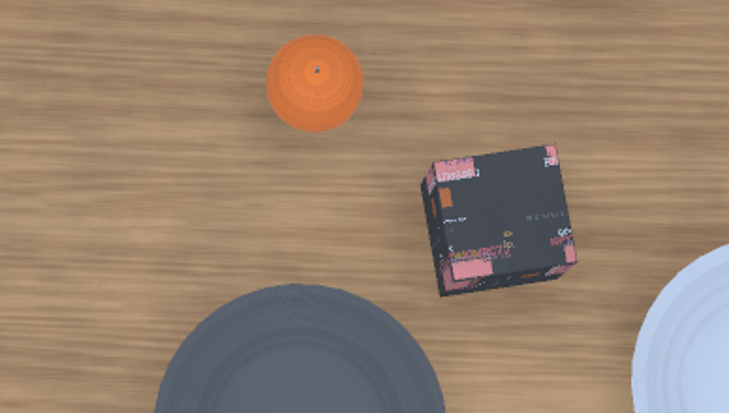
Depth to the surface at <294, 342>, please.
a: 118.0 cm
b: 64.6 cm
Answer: a
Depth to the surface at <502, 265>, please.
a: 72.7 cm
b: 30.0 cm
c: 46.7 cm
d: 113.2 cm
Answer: d
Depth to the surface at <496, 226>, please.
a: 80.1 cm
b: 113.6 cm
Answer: b
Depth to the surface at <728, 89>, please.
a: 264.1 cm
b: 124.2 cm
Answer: b
